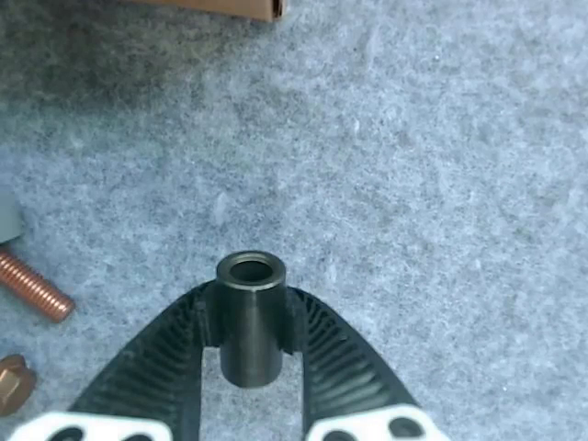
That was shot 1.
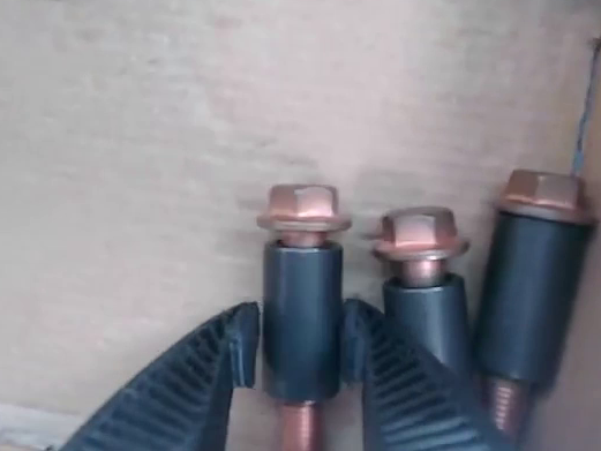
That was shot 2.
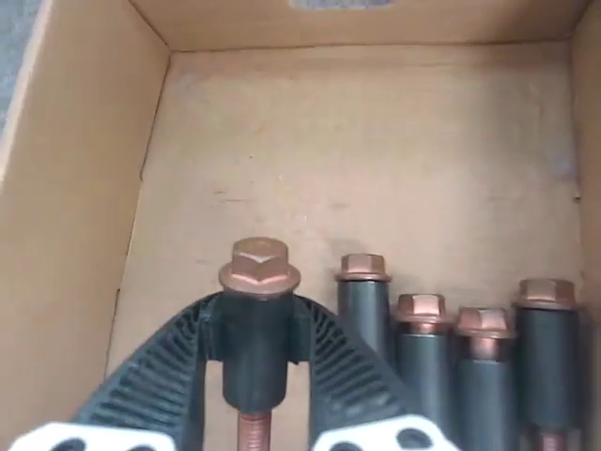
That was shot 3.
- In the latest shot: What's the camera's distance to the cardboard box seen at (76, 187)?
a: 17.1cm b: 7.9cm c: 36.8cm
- a
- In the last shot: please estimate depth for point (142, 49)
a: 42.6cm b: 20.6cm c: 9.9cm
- b
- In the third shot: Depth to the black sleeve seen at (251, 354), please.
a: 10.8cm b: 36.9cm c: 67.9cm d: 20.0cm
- a
